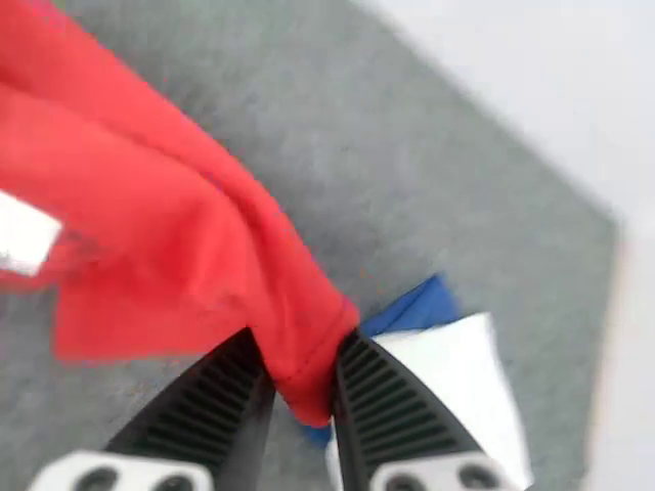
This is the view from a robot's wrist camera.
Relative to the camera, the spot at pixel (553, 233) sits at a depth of 21 in.
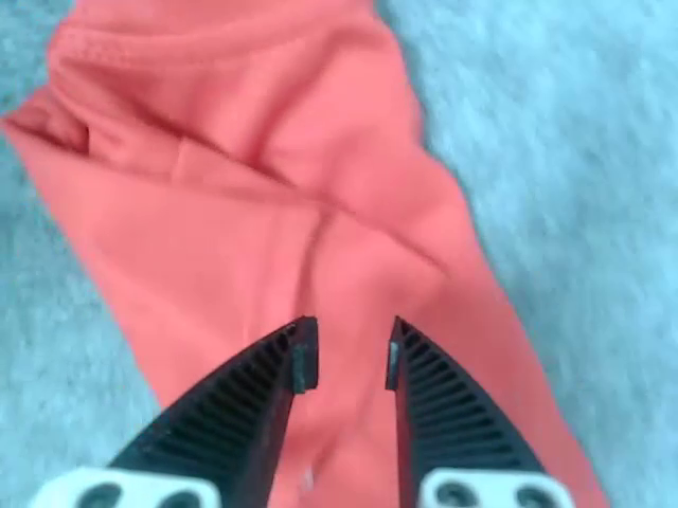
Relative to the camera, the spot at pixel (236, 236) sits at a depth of 7 in.
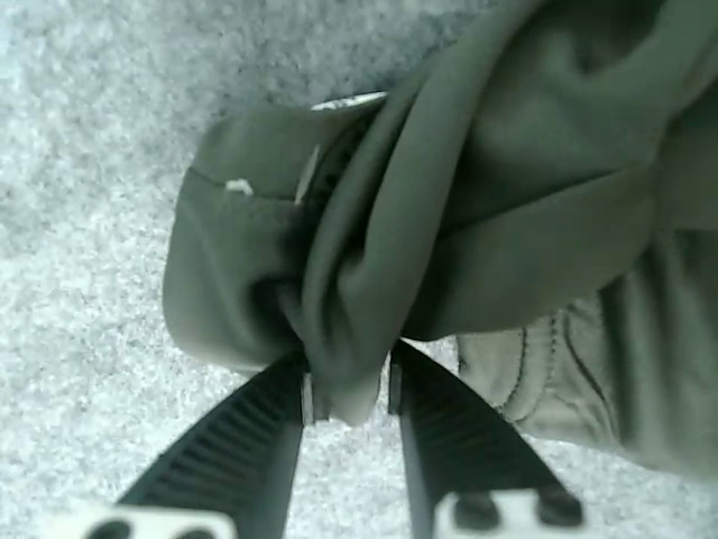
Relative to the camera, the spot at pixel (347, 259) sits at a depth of 4 in.
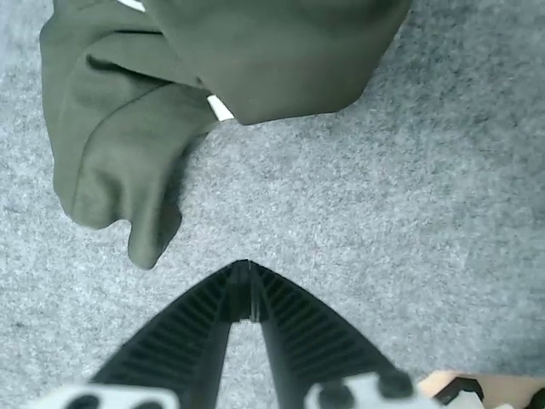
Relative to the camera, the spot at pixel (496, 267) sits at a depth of 9 in.
